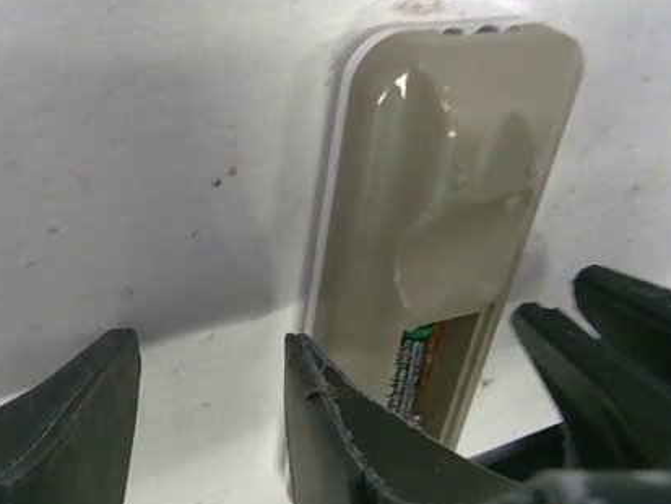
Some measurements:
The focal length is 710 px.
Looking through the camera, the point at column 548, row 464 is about 28.9cm away.
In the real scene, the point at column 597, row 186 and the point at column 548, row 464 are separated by 14.0cm, point to point.
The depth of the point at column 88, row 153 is 11.9cm.
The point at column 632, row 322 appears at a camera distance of 17.9cm.
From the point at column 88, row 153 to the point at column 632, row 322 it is 13.3cm.
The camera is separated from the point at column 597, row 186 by 19.4cm.
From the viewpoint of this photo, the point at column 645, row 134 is 19.1cm away.
